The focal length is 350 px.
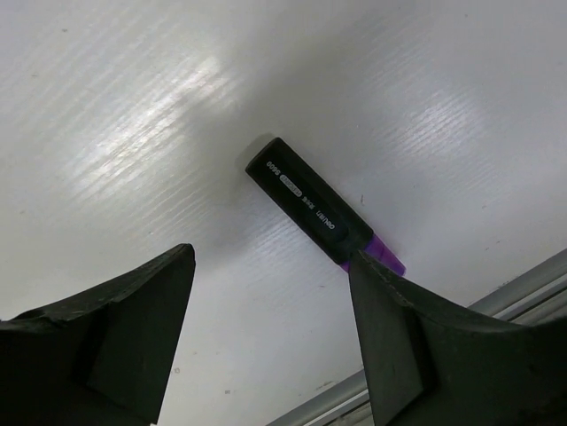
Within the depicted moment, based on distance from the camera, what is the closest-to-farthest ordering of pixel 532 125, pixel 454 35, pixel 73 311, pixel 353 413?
1. pixel 73 311
2. pixel 454 35
3. pixel 532 125
4. pixel 353 413

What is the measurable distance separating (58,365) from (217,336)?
0.543 ft

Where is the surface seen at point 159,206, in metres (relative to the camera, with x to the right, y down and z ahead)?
(-0.065, -0.005, 0.183)

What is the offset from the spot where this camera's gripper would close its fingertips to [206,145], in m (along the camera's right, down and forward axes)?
(-0.032, -0.052, 0.023)

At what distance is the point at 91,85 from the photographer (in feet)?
0.518

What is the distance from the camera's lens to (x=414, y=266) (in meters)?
0.212

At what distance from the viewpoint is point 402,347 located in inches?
3.19

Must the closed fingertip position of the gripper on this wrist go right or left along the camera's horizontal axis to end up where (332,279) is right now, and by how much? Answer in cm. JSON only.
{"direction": "right", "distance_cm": 3.6}

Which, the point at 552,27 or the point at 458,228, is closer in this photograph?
the point at 552,27

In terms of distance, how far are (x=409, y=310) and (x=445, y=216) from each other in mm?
137

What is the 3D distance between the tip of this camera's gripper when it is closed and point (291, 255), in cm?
5.3

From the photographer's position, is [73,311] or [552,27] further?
[552,27]

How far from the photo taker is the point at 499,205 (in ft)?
0.657

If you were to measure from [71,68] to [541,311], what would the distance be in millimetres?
317

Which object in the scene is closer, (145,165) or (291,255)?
(145,165)

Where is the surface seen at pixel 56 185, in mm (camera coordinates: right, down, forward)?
(-115, -16, 174)

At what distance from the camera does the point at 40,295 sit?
0.197 meters

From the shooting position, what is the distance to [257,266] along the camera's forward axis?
202mm

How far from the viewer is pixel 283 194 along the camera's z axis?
0.564 ft

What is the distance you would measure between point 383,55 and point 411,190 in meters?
0.072

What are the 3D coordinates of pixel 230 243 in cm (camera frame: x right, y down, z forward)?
(-2.9, 1.5, 19.5)

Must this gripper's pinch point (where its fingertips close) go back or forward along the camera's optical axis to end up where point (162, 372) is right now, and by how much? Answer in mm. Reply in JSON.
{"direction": "back", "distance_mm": 35}

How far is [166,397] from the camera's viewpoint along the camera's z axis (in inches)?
9.30

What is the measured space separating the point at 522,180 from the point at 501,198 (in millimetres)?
14

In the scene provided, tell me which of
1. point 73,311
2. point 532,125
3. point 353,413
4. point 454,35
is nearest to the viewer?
point 73,311

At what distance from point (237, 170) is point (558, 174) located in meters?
0.181

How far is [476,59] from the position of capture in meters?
0.168
